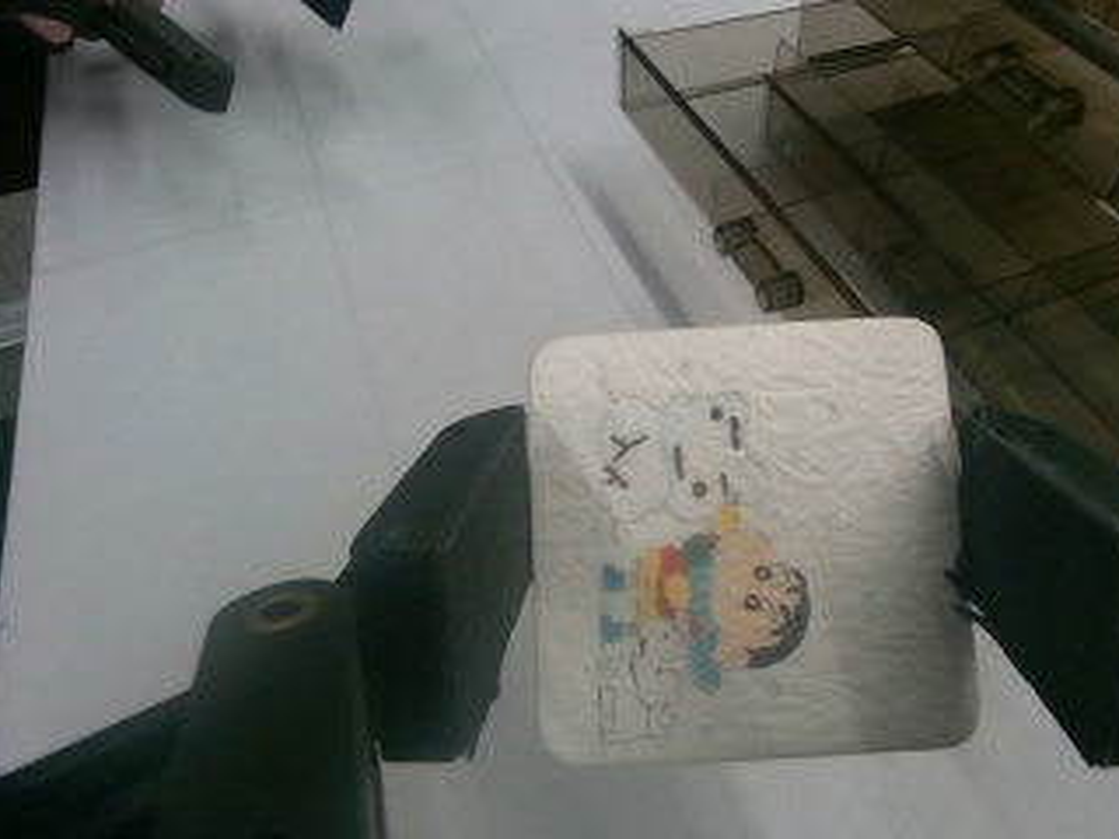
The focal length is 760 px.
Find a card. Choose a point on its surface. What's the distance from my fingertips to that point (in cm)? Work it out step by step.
Where the fingertips would meet: pixel (736, 477), depth ≈ 11.2 cm
Card: pixel (753, 630), depth ≈ 8.5 cm
Ahead = object depth − fingertip depth = 8.5 − 11.2 = -2.7 cm
Right of the fingertips ≈ 0.0 cm
Down from the fingertips ≈ 1.5 cm
Straight-line distance = √(ahead² + right² + down²) = √((-2.7)² + 0.0² + 1.5²) = 3.1 cm
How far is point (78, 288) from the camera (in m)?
0.28
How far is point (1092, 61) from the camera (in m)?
0.19
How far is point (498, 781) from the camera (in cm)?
17.9
